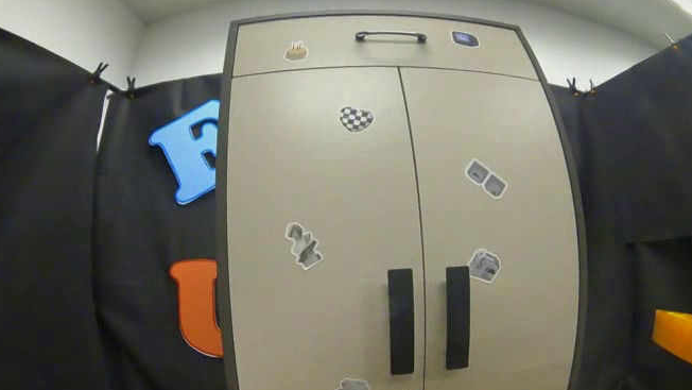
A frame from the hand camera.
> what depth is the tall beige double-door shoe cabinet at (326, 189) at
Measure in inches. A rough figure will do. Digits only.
17
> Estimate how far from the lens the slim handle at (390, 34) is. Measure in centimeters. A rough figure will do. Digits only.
51
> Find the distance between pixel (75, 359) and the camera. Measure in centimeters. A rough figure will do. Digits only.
58
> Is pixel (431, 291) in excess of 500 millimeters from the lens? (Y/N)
N
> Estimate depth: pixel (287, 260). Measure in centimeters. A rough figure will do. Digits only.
40
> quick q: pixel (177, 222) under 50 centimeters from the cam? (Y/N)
N
